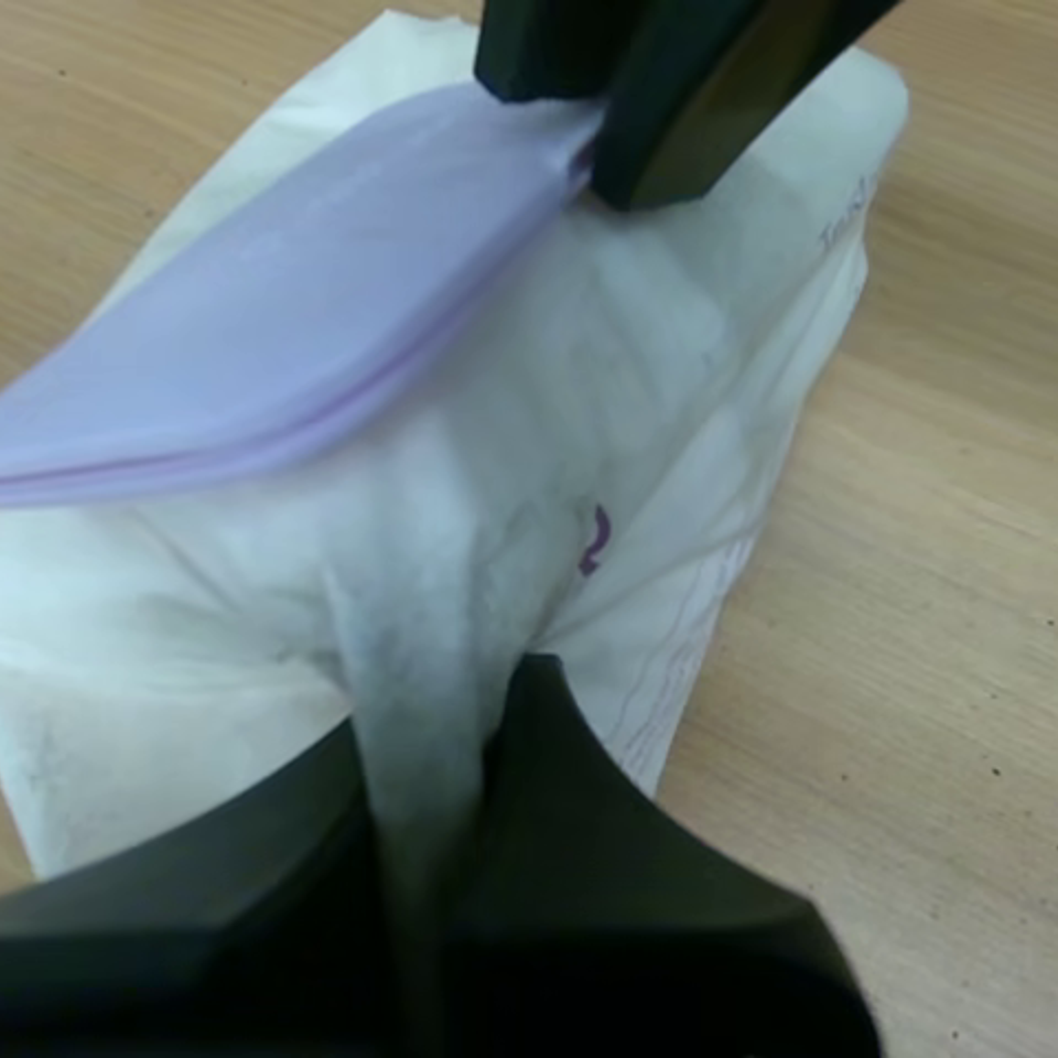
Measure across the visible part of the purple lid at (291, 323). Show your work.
True size ≈ 7.5 cm
Endpoints: (55, 504), (578, 104)
Size in pixels = √((578 − 55)² + (504 − 104)²) = 658 px
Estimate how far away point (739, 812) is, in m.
0.162
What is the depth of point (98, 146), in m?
0.237
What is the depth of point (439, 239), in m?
0.091
